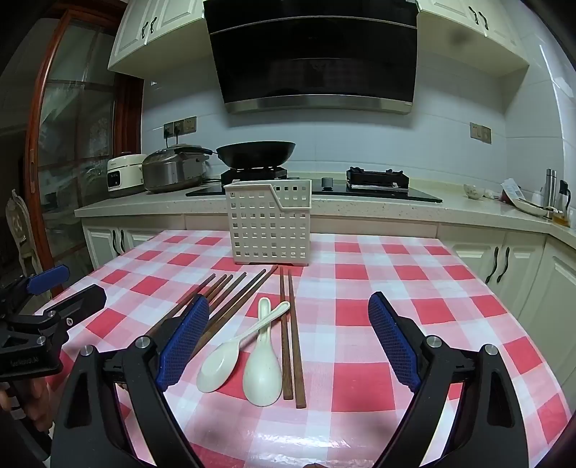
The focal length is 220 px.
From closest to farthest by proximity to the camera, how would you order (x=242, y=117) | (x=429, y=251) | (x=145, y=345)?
(x=145, y=345), (x=429, y=251), (x=242, y=117)

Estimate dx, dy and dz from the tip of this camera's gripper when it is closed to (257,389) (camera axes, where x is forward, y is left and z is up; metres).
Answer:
(0.026, 0.028, -0.092)

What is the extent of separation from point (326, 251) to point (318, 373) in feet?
0.993

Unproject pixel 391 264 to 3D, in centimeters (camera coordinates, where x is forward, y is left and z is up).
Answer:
(39.5, -19.6, -5.0)

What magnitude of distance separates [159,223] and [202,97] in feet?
2.798

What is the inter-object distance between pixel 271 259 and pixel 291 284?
81mm

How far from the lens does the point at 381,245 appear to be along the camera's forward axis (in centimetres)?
48.5

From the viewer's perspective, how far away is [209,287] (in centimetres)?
33.3

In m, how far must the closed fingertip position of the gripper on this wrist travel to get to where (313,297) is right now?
0.187

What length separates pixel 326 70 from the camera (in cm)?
74.9

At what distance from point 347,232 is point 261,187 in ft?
0.934

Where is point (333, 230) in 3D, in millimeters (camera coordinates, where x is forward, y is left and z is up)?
(559, -112, 19)

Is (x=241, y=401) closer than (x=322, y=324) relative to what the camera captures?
Yes

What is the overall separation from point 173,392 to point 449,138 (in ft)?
4.528

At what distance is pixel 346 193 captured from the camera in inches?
23.03

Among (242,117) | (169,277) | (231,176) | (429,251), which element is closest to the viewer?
(169,277)

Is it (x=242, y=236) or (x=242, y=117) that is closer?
(x=242, y=236)

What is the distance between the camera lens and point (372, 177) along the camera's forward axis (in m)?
0.693

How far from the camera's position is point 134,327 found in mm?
224

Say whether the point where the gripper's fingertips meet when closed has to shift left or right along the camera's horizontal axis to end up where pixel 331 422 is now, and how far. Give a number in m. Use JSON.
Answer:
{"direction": "right", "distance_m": 0.032}

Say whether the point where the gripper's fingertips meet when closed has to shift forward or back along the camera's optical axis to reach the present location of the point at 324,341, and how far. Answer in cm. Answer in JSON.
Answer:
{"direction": "forward", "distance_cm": 9.5}

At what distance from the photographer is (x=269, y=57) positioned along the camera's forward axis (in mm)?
730

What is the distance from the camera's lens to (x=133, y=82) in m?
0.972

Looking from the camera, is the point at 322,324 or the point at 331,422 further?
the point at 322,324

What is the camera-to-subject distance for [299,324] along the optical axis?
0.828 ft

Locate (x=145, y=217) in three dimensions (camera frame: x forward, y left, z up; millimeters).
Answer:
(662, 506, 73)

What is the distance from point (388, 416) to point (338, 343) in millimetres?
104
